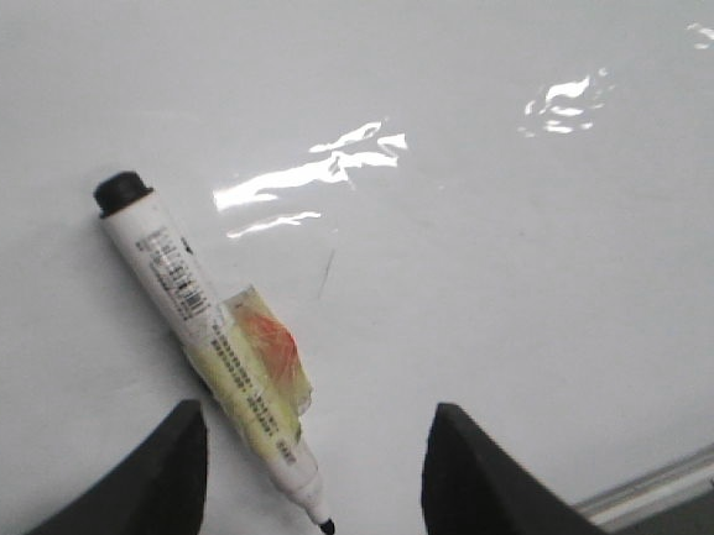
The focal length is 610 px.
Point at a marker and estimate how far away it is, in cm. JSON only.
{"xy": [135, 216], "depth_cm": 16.0}
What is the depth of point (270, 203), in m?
0.191
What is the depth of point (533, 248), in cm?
21.8
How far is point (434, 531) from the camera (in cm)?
10.6
